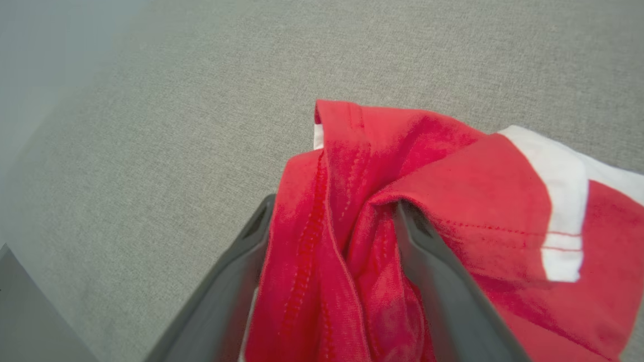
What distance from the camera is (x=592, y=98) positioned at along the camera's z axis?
165mm

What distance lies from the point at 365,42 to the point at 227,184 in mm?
169

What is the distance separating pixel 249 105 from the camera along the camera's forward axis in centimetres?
24.3

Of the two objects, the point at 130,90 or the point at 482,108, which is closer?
the point at 482,108

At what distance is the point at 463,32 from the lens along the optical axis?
0.707 feet

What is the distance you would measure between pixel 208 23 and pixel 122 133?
0.160m

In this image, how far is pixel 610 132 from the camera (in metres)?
0.155

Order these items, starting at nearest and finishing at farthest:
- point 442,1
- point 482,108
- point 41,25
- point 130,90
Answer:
point 482,108, point 442,1, point 130,90, point 41,25

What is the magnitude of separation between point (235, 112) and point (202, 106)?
4.1 cm

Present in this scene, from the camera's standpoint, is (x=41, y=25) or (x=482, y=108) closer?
(x=482, y=108)

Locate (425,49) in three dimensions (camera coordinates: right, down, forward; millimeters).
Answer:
(83, -105, 218)

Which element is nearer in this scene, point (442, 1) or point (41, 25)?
point (442, 1)

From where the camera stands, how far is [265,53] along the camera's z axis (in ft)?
0.880

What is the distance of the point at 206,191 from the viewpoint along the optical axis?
21.2 centimetres

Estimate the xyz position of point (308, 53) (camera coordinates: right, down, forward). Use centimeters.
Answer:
(-1.3, -11.8, 25.3)

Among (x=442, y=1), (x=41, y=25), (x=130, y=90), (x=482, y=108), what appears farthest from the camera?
(x=41, y=25)

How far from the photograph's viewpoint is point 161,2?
392 mm

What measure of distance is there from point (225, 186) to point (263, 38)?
16.5 centimetres

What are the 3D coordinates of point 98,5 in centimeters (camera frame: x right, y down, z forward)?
(-52.1, -41.0, 61.1)

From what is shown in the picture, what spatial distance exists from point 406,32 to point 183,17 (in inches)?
11.08

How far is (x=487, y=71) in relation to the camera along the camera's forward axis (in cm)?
19.4

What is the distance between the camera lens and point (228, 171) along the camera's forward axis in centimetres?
21.5

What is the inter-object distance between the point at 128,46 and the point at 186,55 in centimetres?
11.5
